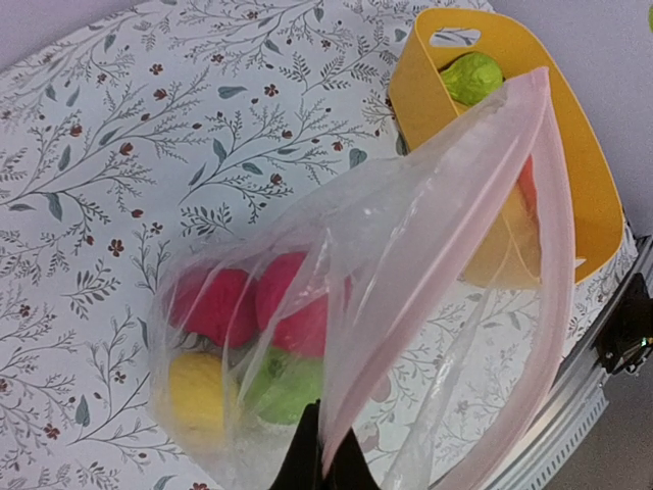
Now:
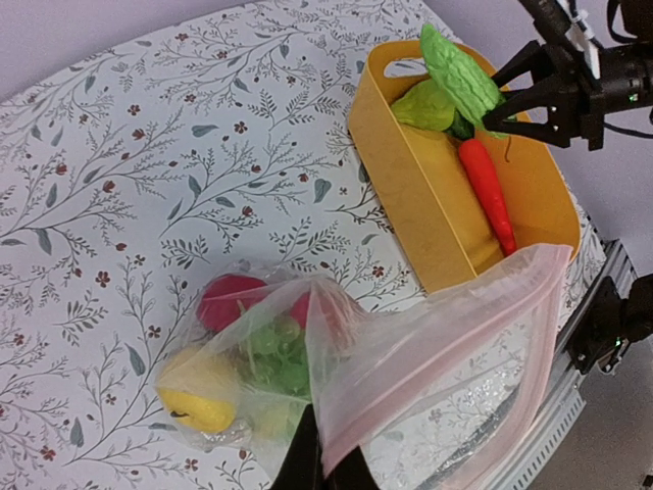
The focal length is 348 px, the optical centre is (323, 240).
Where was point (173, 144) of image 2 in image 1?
[198, 105]
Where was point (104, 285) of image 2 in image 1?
[117, 254]
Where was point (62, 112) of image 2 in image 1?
[79, 72]
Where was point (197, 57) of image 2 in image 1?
[225, 17]
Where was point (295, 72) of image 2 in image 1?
[330, 37]
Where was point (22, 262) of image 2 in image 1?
[31, 229]
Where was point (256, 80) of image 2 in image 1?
[289, 42]
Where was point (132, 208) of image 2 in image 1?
[150, 172]
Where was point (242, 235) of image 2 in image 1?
[269, 204]
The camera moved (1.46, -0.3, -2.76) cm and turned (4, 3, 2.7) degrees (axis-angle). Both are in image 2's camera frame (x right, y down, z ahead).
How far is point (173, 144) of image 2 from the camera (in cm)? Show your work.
Same point in image 1: (198, 105)
Lens distortion: too large to triangulate
Depth: about 37.3 cm
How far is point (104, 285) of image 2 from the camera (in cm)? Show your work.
Same point in image 1: (117, 254)
Lens distortion: too large to triangulate
Depth: about 31.0 cm
